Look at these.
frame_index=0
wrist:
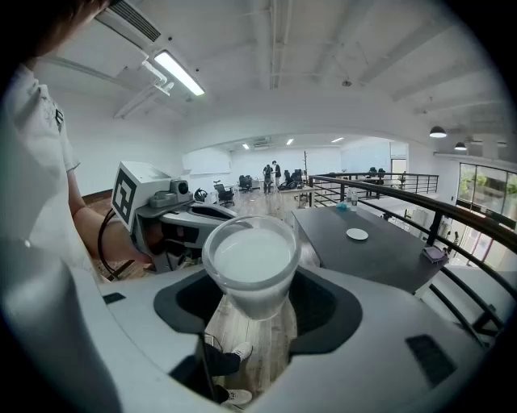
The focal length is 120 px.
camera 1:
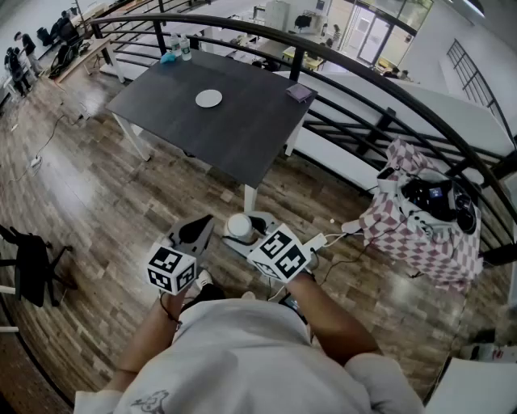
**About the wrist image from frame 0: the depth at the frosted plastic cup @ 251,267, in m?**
0.06 m.

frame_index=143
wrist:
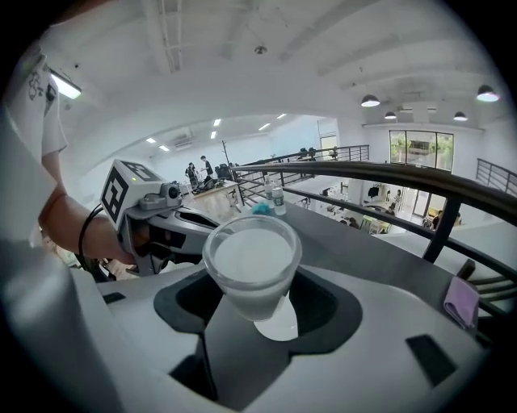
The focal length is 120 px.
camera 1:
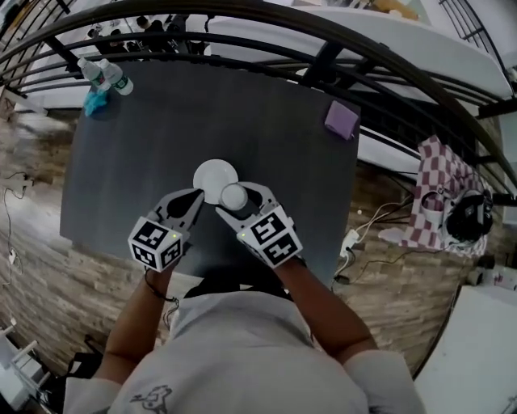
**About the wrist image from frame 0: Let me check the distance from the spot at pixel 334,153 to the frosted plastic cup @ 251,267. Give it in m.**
I get 7.29 m.

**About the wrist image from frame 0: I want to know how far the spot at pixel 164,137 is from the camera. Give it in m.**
2.41 m or so.

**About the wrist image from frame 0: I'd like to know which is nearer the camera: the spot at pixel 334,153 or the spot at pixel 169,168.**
The spot at pixel 169,168 is nearer.

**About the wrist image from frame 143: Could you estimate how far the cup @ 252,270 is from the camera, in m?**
The depth is 0.06 m.

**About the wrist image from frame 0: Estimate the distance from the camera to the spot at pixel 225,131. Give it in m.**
The camera is 2.95 m from the spot at pixel 225,131.

